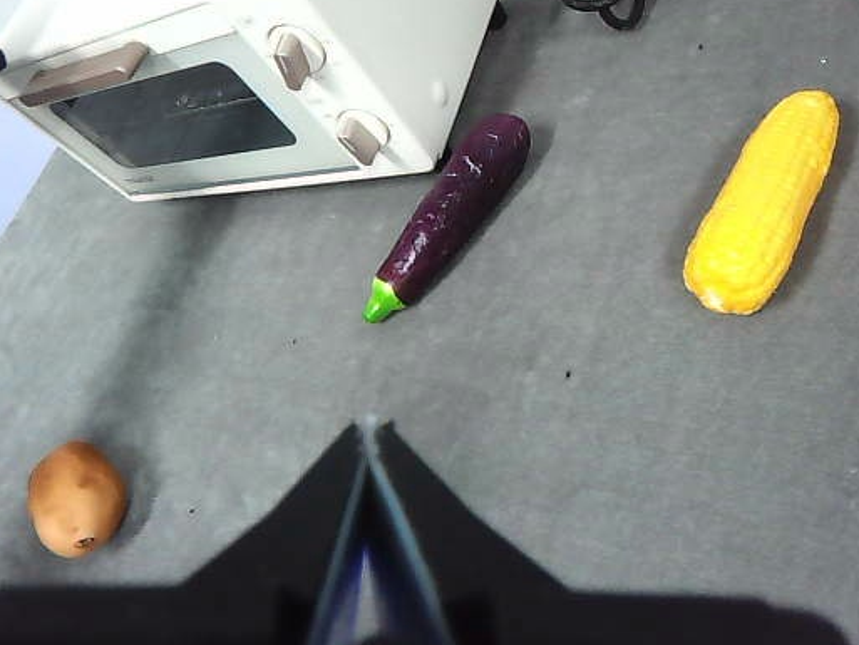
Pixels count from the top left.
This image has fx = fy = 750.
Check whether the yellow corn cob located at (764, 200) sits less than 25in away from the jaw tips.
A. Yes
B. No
A

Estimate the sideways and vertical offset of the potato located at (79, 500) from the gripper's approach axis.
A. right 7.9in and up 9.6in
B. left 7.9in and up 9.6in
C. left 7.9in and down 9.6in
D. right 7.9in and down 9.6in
C

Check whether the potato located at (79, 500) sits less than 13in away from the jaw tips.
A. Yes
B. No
B

